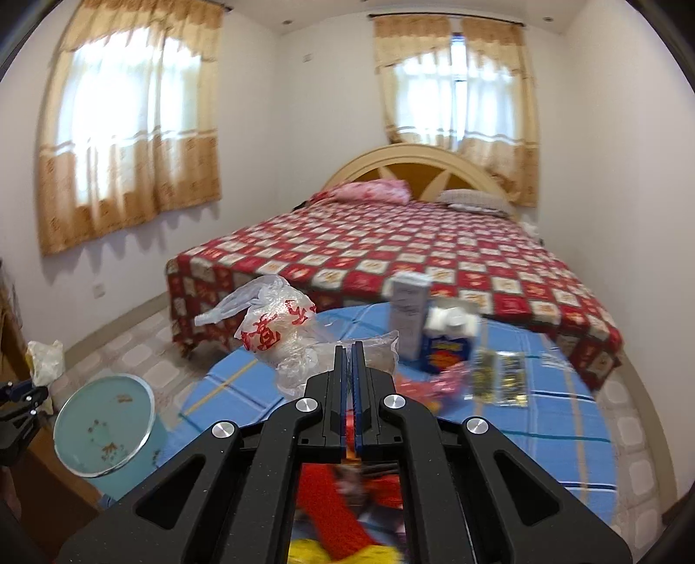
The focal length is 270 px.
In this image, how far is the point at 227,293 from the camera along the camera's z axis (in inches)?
34.55

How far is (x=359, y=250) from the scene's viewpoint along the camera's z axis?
0.91 m

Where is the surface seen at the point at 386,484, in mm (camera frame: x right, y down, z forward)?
(33, 153, 162)

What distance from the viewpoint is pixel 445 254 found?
2.859 feet

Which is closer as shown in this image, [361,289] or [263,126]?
[361,289]

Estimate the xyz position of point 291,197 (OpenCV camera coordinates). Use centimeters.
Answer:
(-57.9, -97.9, 284.9)

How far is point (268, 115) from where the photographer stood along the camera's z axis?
236.7cm

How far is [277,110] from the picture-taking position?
97.13 inches

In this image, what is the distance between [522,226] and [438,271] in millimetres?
1698

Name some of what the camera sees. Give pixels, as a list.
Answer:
- clear bag [278, 330]

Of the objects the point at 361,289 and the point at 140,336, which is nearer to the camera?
the point at 361,289

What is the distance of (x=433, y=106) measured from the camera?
2.00 metres

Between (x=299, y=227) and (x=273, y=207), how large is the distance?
5.613 ft

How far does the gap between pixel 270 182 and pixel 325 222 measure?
164.3 centimetres

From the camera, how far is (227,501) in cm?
4.7

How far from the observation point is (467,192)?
77.39 inches

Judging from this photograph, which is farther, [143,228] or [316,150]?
[316,150]

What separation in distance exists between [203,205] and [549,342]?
2324 mm
